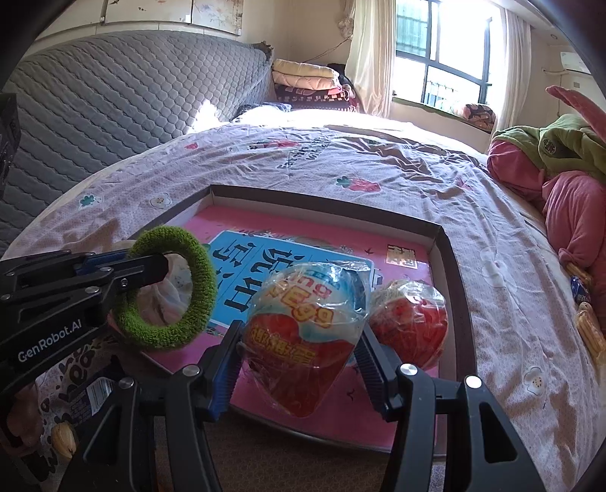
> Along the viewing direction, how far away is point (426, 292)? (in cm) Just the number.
12.0
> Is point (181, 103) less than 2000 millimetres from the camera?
Yep
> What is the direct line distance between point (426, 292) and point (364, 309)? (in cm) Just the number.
4.7
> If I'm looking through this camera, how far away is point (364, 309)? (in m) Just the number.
0.103
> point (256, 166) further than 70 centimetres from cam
Nope
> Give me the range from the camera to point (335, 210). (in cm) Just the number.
25.9
